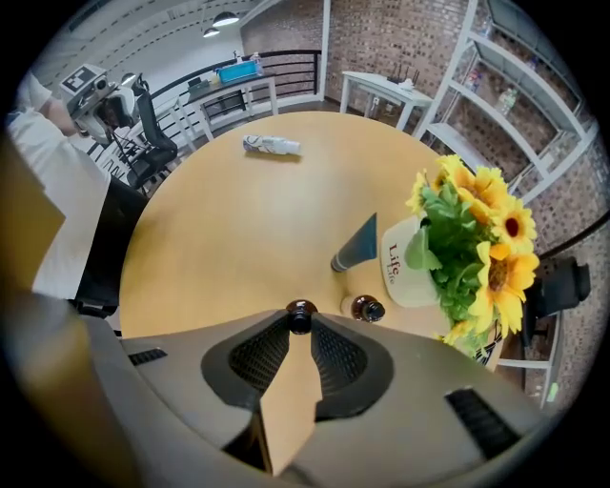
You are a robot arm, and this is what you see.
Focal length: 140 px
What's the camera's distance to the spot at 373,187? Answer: I'd say 26.2 cm.
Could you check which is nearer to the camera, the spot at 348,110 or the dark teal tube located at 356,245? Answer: That's the dark teal tube located at 356,245.
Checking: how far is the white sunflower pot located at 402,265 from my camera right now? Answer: I'd estimate 14.9 cm.
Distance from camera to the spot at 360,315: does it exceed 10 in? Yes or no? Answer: No.
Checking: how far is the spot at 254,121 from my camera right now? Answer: Close to 39.1 cm.
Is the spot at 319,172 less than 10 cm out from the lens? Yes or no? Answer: No.
